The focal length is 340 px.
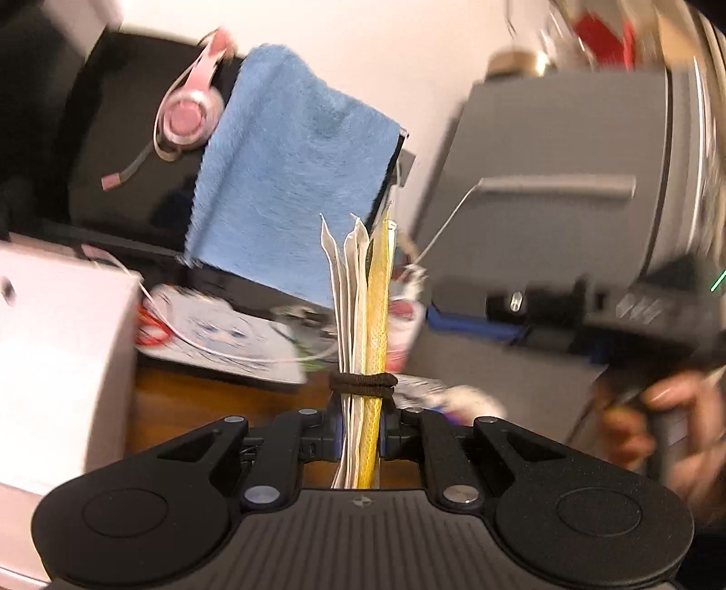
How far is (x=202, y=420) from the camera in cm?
29.6

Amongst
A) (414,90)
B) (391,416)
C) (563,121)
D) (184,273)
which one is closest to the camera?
(391,416)

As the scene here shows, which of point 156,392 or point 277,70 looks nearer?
point 156,392

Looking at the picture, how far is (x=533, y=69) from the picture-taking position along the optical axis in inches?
19.16

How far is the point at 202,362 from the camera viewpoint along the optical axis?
34.7 centimetres

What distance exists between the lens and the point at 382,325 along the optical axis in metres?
0.124

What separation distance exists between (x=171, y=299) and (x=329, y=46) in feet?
1.934

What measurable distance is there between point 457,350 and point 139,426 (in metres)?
0.491

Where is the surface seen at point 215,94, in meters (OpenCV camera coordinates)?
(-0.204, -0.307, 0.358)

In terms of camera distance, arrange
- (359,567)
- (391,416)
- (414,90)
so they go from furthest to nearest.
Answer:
1. (414,90)
2. (391,416)
3. (359,567)

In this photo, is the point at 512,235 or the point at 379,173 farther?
the point at 379,173

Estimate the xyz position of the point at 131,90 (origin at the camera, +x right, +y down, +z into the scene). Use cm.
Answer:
(-34.1, -33.3, 32.2)

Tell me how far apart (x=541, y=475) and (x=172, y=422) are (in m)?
0.312

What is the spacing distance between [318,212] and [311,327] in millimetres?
205

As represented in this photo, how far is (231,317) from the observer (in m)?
0.479

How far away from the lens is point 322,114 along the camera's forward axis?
0.470 meters

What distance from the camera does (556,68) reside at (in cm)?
47.5

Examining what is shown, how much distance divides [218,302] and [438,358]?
0.394 meters

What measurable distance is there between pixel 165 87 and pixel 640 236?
27.17 inches

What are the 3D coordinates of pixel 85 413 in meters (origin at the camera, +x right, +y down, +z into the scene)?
(-0.117, 0.041, 0.102)

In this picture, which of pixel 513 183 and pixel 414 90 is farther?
pixel 414 90

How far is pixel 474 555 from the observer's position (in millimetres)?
43

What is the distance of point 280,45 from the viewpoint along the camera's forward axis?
0.377m
